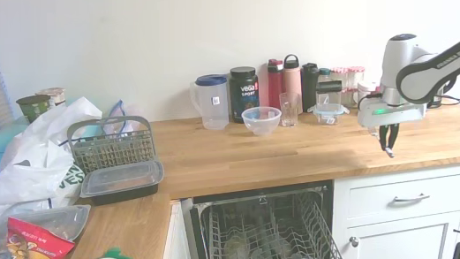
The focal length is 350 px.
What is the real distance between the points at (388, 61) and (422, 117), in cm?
22.2
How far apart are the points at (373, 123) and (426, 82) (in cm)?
23.7
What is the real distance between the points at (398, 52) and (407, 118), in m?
0.216
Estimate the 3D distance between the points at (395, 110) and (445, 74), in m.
0.243
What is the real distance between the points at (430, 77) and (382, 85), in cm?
18.7
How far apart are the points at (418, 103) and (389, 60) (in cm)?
14.8
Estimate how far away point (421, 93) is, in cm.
81.1
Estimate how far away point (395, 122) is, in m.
1.025
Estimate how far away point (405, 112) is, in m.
1.013
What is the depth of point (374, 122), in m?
1.011
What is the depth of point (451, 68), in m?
0.762
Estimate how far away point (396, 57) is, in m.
0.901
